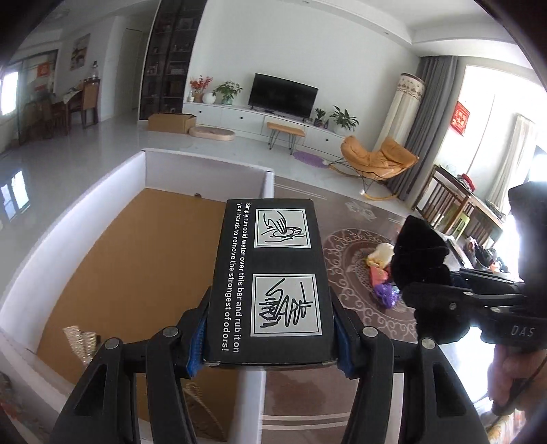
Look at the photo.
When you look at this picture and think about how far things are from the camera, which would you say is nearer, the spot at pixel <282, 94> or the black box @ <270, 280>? The black box @ <270, 280> is in front.
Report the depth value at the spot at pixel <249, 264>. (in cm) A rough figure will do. Close to 12 cm.
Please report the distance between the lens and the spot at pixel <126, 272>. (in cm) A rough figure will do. 27 cm from the camera.
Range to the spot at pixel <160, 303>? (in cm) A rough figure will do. Approximately 25 cm.
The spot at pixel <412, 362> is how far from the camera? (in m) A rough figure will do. The spot at pixel <412, 362> sits about 0.06 m away.
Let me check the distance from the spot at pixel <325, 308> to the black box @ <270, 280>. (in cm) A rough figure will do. My estimate is 3 cm.
